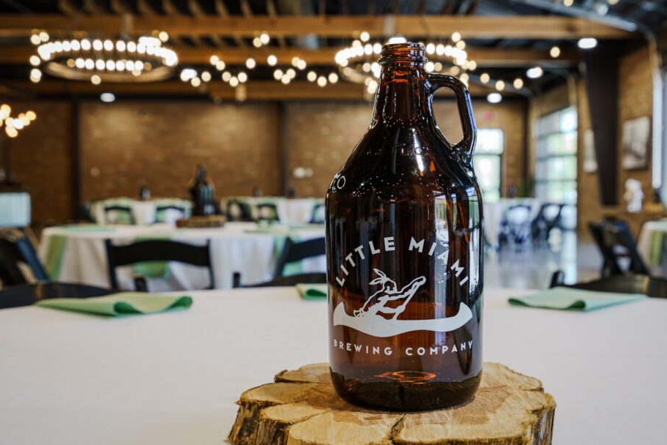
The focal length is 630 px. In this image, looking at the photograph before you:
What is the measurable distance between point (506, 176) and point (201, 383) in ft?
53.9

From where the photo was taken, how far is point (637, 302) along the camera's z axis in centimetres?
128

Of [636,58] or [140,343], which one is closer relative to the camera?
[140,343]

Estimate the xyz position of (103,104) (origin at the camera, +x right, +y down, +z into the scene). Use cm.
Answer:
(-599, -308, 1631)

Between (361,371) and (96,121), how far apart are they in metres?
17.2

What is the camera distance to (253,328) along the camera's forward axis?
41.6 inches

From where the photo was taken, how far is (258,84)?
50.5 feet

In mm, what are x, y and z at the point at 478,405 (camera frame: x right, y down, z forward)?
(123, 156, 535)

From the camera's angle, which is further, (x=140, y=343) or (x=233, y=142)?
(x=233, y=142)

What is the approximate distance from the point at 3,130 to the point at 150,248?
16508 mm

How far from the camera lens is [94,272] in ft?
10.7

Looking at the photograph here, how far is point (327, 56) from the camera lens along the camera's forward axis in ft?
38.3

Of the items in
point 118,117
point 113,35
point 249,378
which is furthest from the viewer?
point 118,117

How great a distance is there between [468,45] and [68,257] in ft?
36.8

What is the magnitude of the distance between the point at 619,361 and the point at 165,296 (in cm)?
87

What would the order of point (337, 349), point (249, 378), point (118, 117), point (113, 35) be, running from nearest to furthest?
point (337, 349), point (249, 378), point (113, 35), point (118, 117)

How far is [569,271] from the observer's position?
24.1 feet

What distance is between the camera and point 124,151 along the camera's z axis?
16448mm

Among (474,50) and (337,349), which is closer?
(337,349)

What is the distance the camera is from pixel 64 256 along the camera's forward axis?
10.9 feet

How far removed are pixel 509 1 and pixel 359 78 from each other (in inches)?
138

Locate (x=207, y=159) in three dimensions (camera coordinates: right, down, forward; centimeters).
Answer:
(-331, -166, 1648)

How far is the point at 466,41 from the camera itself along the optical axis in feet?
41.6
